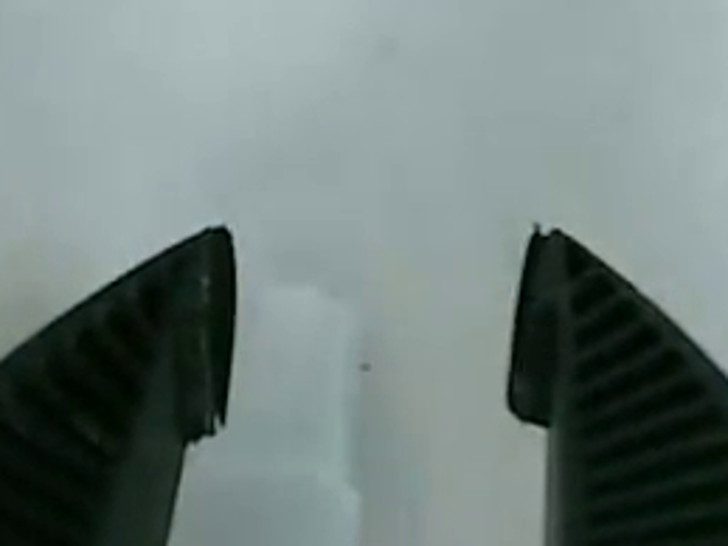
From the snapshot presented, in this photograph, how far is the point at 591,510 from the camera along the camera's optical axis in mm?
100

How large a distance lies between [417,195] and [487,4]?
1.21 inches

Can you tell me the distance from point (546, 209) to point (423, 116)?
0.074ft

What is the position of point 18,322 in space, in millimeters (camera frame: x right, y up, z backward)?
(-49, -7, -180)

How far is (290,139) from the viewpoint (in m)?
0.18

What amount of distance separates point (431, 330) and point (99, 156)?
0.06m

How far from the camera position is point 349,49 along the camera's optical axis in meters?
0.18

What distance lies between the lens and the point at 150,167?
183mm

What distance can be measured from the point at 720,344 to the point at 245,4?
0.09 metres

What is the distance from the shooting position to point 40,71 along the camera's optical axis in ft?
0.64

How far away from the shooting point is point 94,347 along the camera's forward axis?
0.392 ft

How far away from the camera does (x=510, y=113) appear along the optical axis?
0.563 feet

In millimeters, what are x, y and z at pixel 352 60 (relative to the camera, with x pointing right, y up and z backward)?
(-2, 31, -181)

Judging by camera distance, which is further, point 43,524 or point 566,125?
point 566,125

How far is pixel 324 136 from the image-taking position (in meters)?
0.18

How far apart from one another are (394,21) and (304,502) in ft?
0.23

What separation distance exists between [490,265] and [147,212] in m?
0.05

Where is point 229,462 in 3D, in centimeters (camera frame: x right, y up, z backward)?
(-1.7, -2.4, -16.5)

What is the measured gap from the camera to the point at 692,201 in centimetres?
16.1
